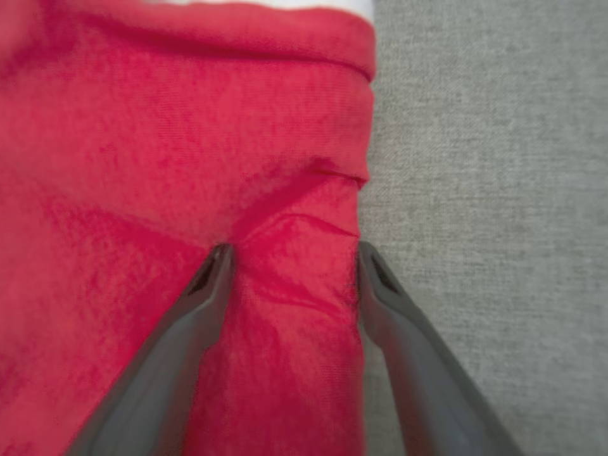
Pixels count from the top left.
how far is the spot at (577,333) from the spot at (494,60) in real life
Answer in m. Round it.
About 0.09 m.
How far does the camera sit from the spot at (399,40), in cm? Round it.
About 11 cm.
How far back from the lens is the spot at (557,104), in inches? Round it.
About 4 in.
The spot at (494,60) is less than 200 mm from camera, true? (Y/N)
Y.
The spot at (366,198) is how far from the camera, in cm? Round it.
About 10 cm.
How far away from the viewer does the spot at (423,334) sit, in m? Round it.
About 0.07 m.
